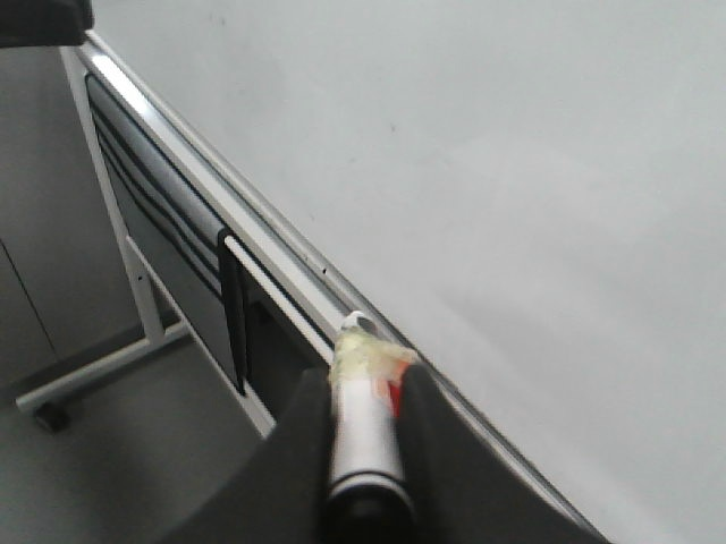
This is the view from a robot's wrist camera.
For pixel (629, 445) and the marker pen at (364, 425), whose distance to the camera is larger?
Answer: Pixel (629, 445)
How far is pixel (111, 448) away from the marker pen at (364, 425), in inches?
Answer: Approximately 52 inches
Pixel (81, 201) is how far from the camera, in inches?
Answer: Approximately 40 inches
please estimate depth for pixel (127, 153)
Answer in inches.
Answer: Approximately 29 inches
